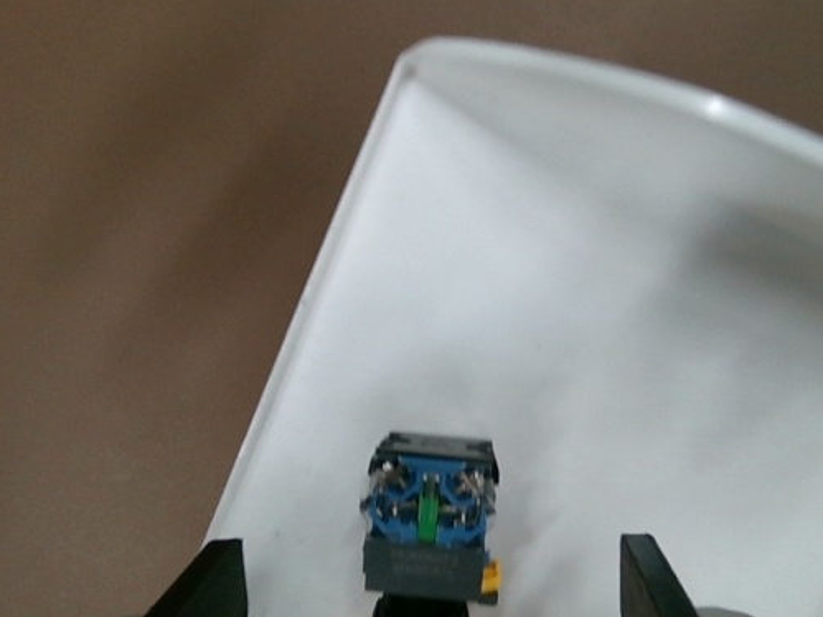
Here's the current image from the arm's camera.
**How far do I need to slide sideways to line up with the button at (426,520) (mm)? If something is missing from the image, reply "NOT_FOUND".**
The arm's lateral step to align the jaws with the button at (426,520) is 3 mm left.

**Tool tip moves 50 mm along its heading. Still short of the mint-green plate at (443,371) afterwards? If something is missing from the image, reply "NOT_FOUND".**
NOT_FOUND

